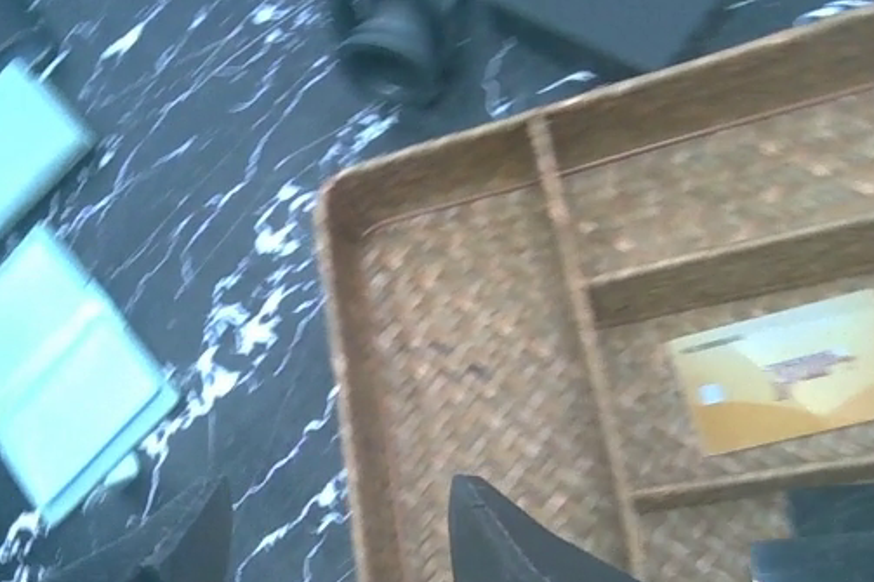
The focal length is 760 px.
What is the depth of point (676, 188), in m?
0.35
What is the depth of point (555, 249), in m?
0.36
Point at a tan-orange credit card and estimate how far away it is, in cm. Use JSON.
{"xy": [800, 372], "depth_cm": 31.5}
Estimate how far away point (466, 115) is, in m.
0.40
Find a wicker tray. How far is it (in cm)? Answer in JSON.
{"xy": [852, 158], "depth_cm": 33.0}
